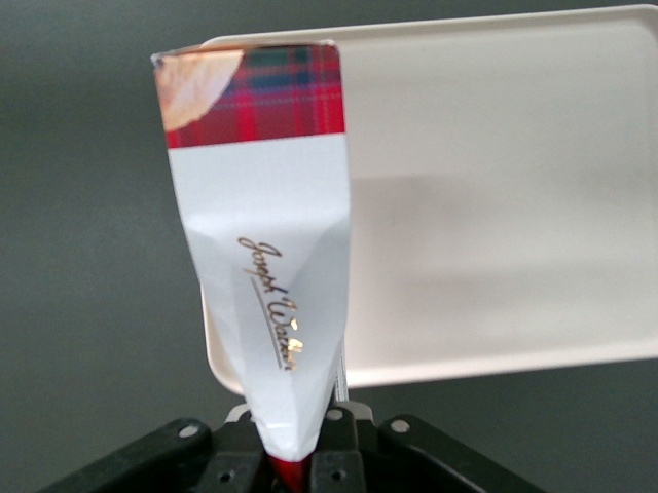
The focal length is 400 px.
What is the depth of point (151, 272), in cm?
31.2
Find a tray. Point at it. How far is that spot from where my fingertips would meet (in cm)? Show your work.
Where the fingertips would meet: at (302, 379), depth ~ 16.3 cm
Tray: at (504, 133), depth ~ 31.4 cm
Forward = object depth - fingertip depth = 31.4 - 16.3 = 15.1 cm
Right of the fingertips ~ 14.9 cm
Down from the fingertips ~ -14.7 cm
Distance = sqrt(forward**2 + right**2 + down**2) = sqrt(15.1**2 + 14.9**2 + (-14.7)**2) = 25.8 cm
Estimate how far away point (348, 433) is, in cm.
10.7
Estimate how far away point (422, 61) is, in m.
0.311
